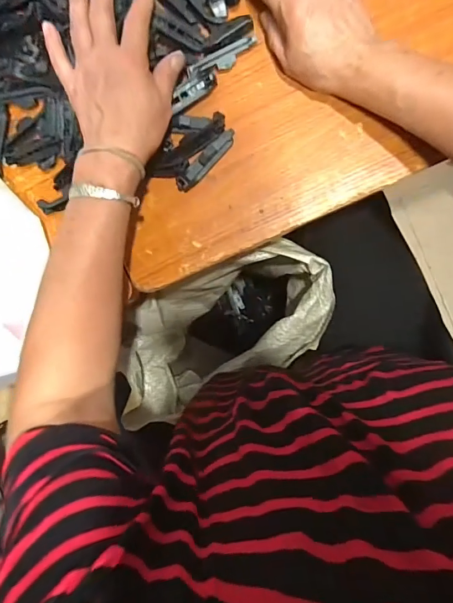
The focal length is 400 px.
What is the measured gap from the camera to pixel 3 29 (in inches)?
15.90

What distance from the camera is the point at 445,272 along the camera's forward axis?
919mm

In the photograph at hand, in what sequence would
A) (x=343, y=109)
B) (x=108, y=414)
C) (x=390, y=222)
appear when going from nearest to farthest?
(x=108, y=414), (x=343, y=109), (x=390, y=222)

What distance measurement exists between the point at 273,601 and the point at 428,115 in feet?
1.149

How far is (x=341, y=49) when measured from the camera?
13.61 inches

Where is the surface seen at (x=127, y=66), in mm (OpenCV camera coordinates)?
(-87, -206, 351)

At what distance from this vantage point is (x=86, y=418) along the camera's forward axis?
0.319 metres

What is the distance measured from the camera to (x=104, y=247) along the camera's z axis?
34.8 centimetres

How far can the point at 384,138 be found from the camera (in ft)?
1.289

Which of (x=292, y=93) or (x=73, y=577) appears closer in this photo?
(x=73, y=577)

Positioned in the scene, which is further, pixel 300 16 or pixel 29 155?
pixel 29 155

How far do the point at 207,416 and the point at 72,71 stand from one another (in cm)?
33.4

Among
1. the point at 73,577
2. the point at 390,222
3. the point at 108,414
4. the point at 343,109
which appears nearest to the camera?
the point at 73,577

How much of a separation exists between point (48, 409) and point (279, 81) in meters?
0.368

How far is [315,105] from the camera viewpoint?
0.397m

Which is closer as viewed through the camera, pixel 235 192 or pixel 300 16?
pixel 300 16

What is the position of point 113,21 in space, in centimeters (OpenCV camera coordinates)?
(-9.9, -24.6, 35.3)

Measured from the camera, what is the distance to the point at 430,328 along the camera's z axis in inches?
20.15

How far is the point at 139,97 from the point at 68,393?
0.258 meters

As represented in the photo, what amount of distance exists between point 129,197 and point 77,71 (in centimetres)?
12.4

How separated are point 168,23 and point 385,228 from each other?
0.341m

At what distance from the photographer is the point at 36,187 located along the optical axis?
17.34 inches

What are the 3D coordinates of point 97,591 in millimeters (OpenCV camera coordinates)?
(-66, 148, 205)
